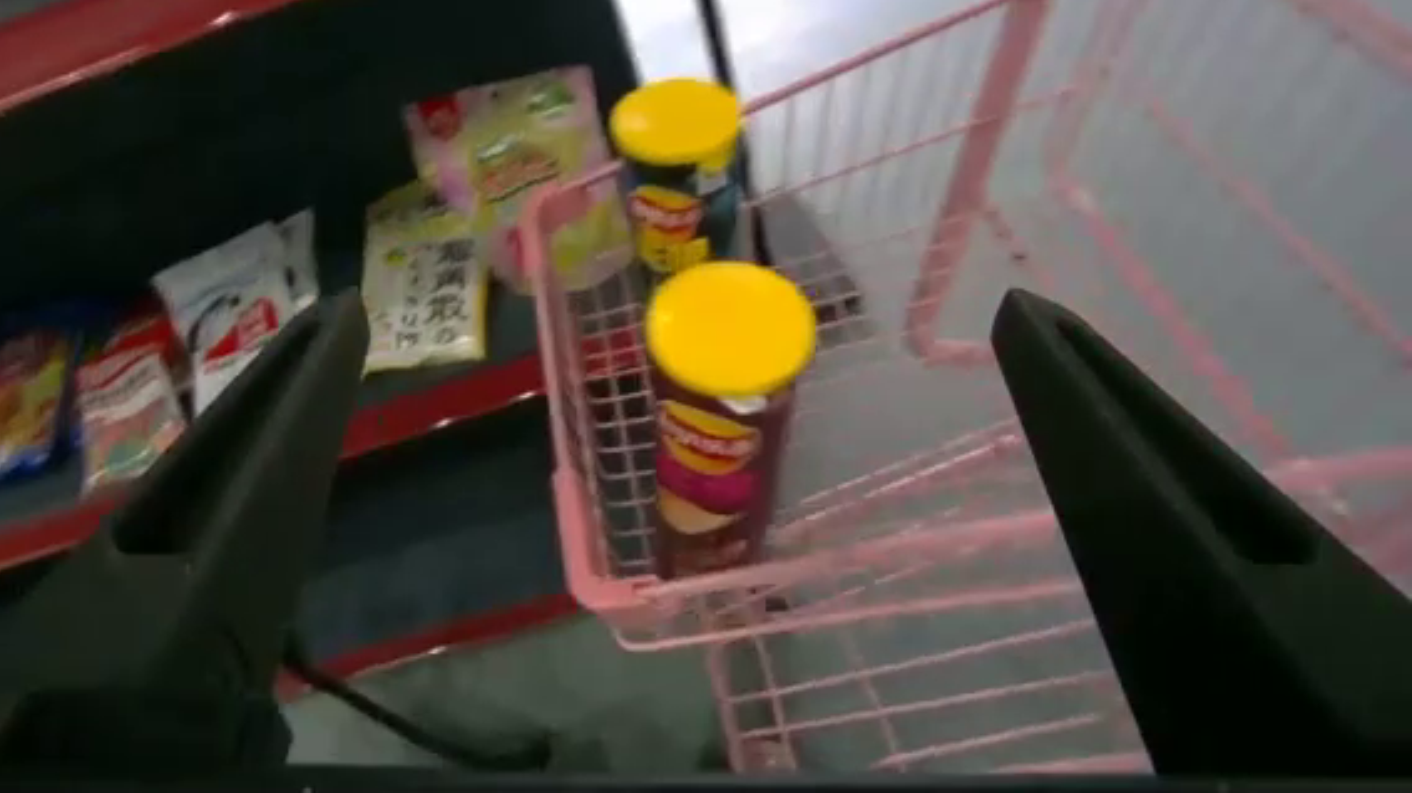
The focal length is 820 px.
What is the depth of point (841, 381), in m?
1.125
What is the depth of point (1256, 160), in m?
1.240
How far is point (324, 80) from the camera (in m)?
0.822
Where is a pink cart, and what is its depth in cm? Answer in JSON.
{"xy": [1117, 145], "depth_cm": 129.8}
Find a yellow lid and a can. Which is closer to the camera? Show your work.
Yellow lid: at (729, 319), depth: about 32.9 cm
Can: at (674, 120), depth: about 43.2 cm
Depths: 32.9 < 43.2
Closer to the camera: yellow lid
